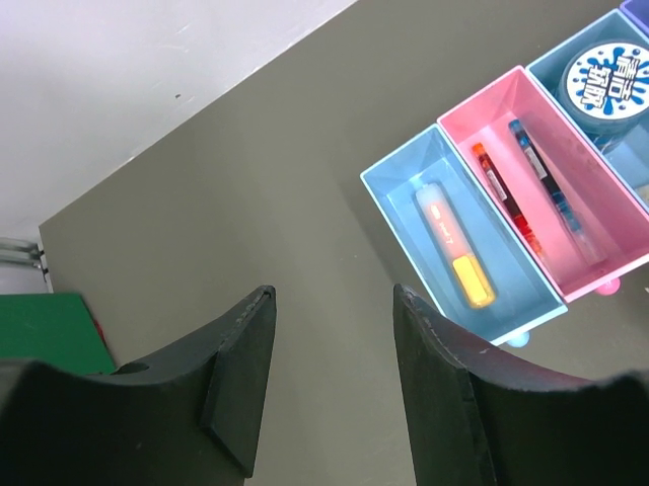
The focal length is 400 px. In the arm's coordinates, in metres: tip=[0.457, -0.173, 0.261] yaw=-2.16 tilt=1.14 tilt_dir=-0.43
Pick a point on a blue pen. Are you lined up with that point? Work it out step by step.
Blue pen: at (591, 255)
Going straight down, the gripper lands at: (417, 323)
Gap right in the picture ≈ 0.145 m
Gap up in the picture ≈ 0.051 m
Picture right, in the arm's axes = (cos(yaw), sin(yaw)) = (cos(-2.16), sin(-2.16)) = (-0.556, -0.831)
Picture up, in the arm's axes = (-sin(yaw), cos(yaw)) = (0.831, -0.556)
Move = gap right * picture right + gap up * picture up = 0.145 * (-0.556, -0.831) + 0.051 * (0.831, -0.556) = (-0.038, -0.149) m
New position = tip + move = (0.457, -0.173) + (-0.038, -0.149) = (0.419, -0.322) m
Distance to move = sqrt((-0.038)^2 + (-0.149)^2) = 0.154 m
Lined up (within 0.02 m)? 0.154 >= 0.02, so no
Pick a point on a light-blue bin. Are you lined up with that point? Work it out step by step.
Light-blue bin: at (528, 301)
Going straight down, the gripper lands at: (417, 323)
Gap right in the picture ≈ 0.094 m
Gap up in the picture ≈ 0.016 m
Picture right, in the arm's axes = (cos(yaw), sin(yaw)) = (cos(-2.16), sin(-2.16)) = (-0.556, -0.831)
Picture up, in the arm's axes = (-sin(yaw), cos(yaw)) = (0.831, -0.556)
Move = gap right * picture right + gap up * picture up = 0.094 * (-0.556, -0.831) + 0.016 * (0.831, -0.556) = (-0.039, -0.087) m
New position = tip + move = (0.457, -0.173) + (-0.039, -0.087) = (0.418, -0.260) m
Distance to move = sqrt((-0.039)^2 + (-0.087)^2) = 0.095 m
Lined up (within 0.02 m)? 0.095 >= 0.02, so no
